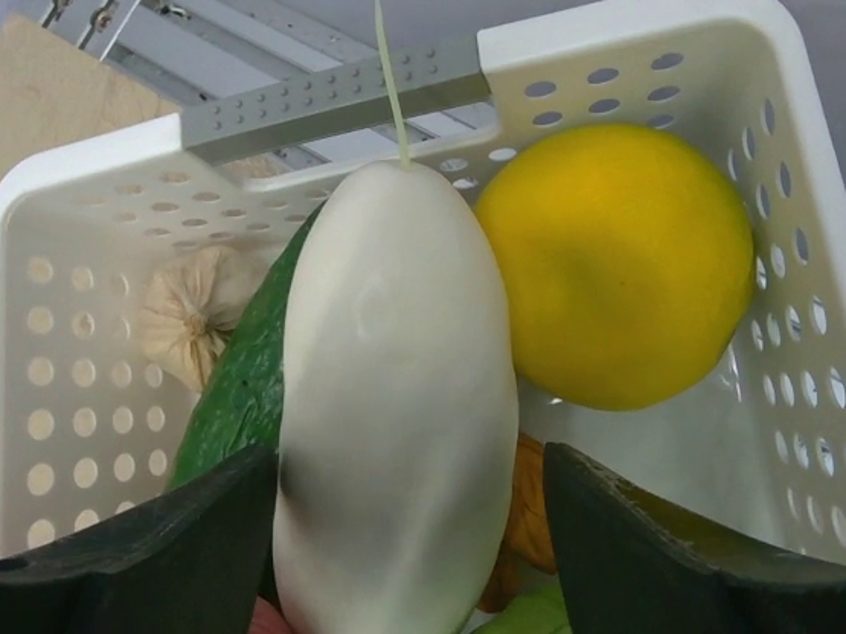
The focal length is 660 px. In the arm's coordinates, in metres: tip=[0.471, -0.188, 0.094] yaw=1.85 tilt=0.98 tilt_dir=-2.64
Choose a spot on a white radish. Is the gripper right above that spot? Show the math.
White radish: pixel (397, 435)
Going straight down, the gripper lands at: (405, 440)
Offset right in the image ~ 0.002 m
Offset up in the image ~ 0.002 m
Image right, in the arm's axes = (cos(yaw), sin(yaw)) = (cos(1.85), sin(1.85)) = (-0.276, 0.961)
Image up, in the arm's axes = (-sin(yaw), cos(yaw)) = (-0.961, -0.276)
Move = offset right * image right + offset up * image up = 0.002 * (-0.276, 0.961) + 0.002 * (-0.961, -0.276) = (-0.002, 0.001) m
New position = tip + move = (0.471, -0.188) + (-0.002, 0.001) = (0.469, -0.187) m
Length of the move = sqrt((-0.002)**2 + 0.001**2) = 0.002 m
Lined up (within 0.02 m)? 0.002 < 0.02, so yes
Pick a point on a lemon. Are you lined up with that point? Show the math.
Lemon: pixel (612, 218)
Going straight down, the gripper lands at: (405, 440)
Offset right in the image ~ 0.046 m
Offset up in the image ~ 0.049 m
Image right, in the arm's axes = (cos(yaw), sin(yaw)) = (cos(1.85), sin(1.85)) = (-0.276, 0.961)
Image up, in the arm's axes = (-sin(yaw), cos(yaw)) = (-0.961, -0.276)
Move = offset right * image right + offset up * image up = 0.046 * (-0.276, 0.961) + 0.049 * (-0.961, -0.276) = (-0.060, 0.031) m
New position = tip + move = (0.471, -0.188) + (-0.060, 0.031) = (0.411, -0.157) m
Length of the move = sqrt((-0.060)**2 + 0.031**2) = 0.068 m
Lined up (within 0.02 m)? 0.068 >= 0.02, so no
